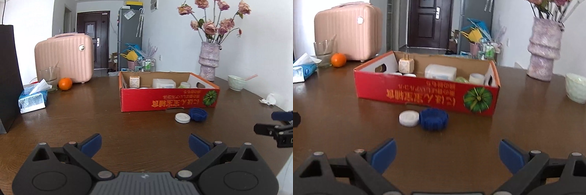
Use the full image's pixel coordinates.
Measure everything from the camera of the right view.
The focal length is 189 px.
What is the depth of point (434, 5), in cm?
442.7
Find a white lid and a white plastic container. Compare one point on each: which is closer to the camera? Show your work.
White lid: at (409, 118), depth ≈ 34.5 cm
White plastic container: at (440, 71), depth ≈ 52.5 cm
Depths: 34.5 < 52.5
Answer: white lid
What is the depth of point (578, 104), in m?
0.489
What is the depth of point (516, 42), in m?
1.667
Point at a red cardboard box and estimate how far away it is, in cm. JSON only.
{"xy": [422, 95], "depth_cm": 39.0}
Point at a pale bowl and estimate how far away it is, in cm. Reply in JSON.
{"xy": [578, 88], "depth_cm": 47.9}
